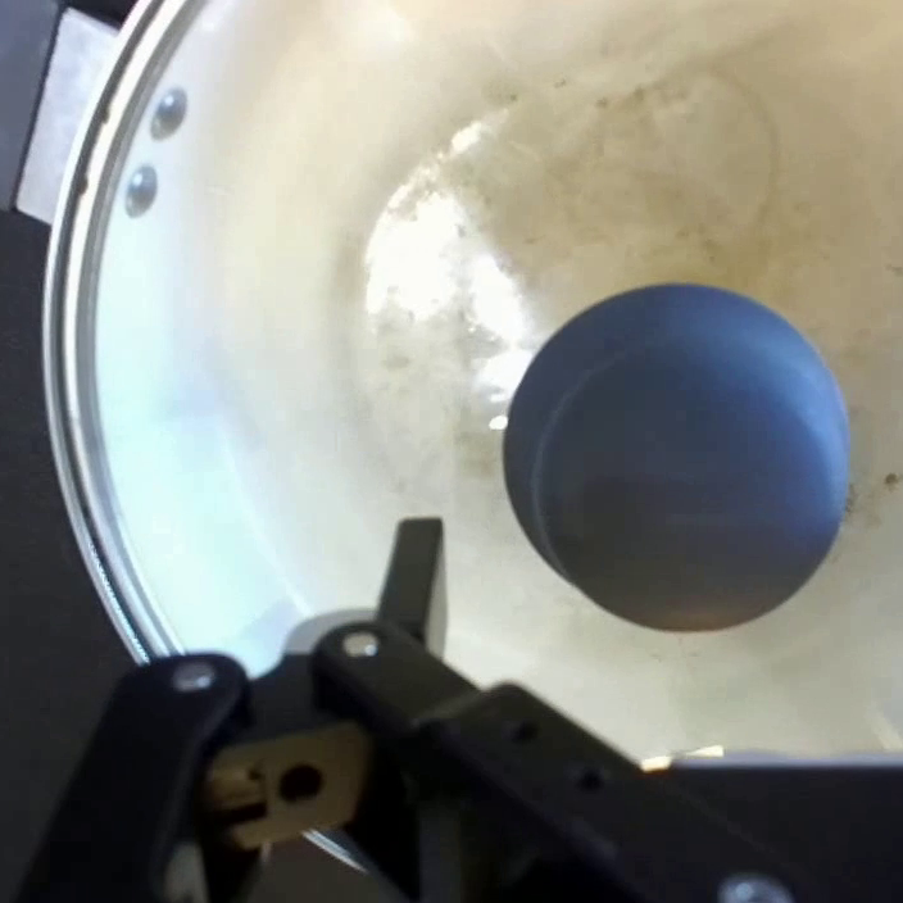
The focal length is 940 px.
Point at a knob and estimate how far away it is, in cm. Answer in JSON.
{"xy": [676, 455], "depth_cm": 16.7}
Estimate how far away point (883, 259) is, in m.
0.256
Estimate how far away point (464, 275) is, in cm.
26.9
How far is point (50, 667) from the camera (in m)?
0.322
